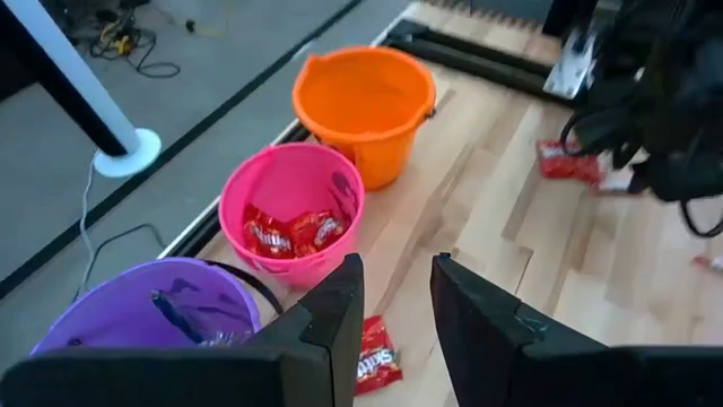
(1) What's the along-axis gap between the gripper tips and the pink bucket at (297,179)? Round it.
Solution: About 13 inches
(2) What's the along-axis gap between the gripper tips and the purple bucket at (114,318)? Round it.
Solution: About 7 inches
(3) Is the gripper pointing at the pink bucket at (297,179) tightly enough, meaning within 2 inches? Return a boolean.
Solution: False
(4) Which way should you move, and how far in each direction, so you point directly at the purple bucket at (114,318)? Round it.
Solution: 9 inches left, 6 inches down
